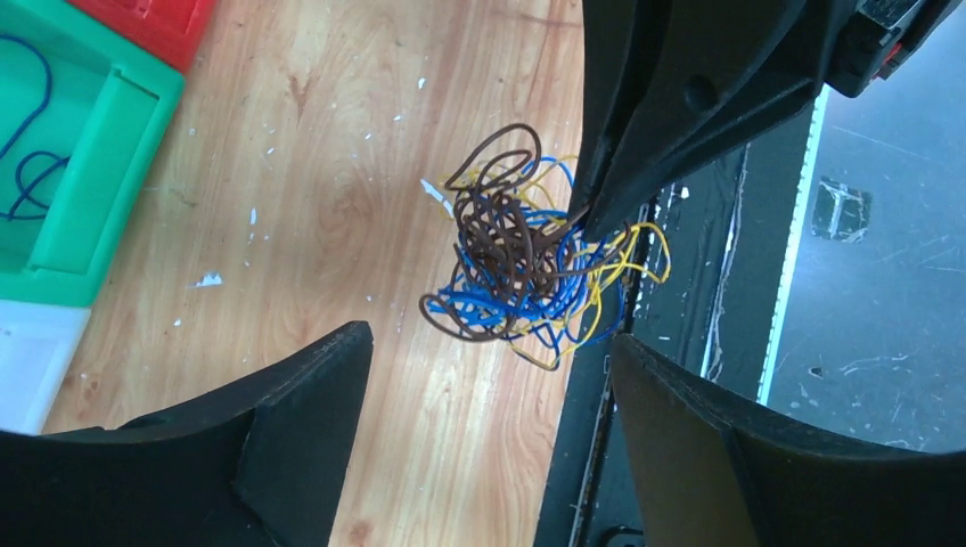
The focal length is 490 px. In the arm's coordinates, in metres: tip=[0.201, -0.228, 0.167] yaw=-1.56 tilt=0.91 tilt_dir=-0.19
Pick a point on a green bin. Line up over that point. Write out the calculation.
Green bin: at (98, 128)
Spot straight below the gripper: (431, 310)
Error right in the picture ≈ -0.153 m
Error up in the picture ≈ 0.082 m
Picture right, in the arm's axes = (cos(yaw), sin(yaw)) = (cos(-1.56), sin(-1.56)) = (0.011, -1.000)
Picture up, in the arm's axes = (-sin(yaw), cos(yaw)) = (1.000, 0.011)
Move = error right * picture right + error up * picture up = -0.153 * (0.011, -1.000) + 0.082 * (1.000, 0.011) = (0.080, 0.154) m
Goal = tip + move = (0.201, -0.228) + (0.080, 0.154) = (0.281, -0.074) m
Distance to move = sqrt(0.080^2 + 0.154^2) = 0.174 m
Lined up to begin with (within 0.02 m)? 0.174 >= 0.02, so no
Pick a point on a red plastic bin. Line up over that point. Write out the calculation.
Red plastic bin: at (152, 25)
Spot straight below the gripper: (431, 310)
Error right in the picture ≈ -0.133 m
Error up in the picture ≈ 0.129 m
Picture right, in the arm's axes = (cos(yaw), sin(yaw)) = (cos(-1.56), sin(-1.56)) = (0.011, -1.000)
Picture up, in the arm's axes = (-sin(yaw), cos(yaw)) = (1.000, 0.011)
Move = error right * picture right + error up * picture up = -0.133 * (0.011, -1.000) + 0.129 * (1.000, 0.011) = (0.128, 0.134) m
Goal = tip + move = (0.201, -0.228) + (0.128, 0.134) = (0.329, -0.094) m
Distance to move = sqrt(0.128^2 + 0.134^2) = 0.185 m
Lined up to begin with (within 0.02 m)? 0.185 >= 0.02, so no
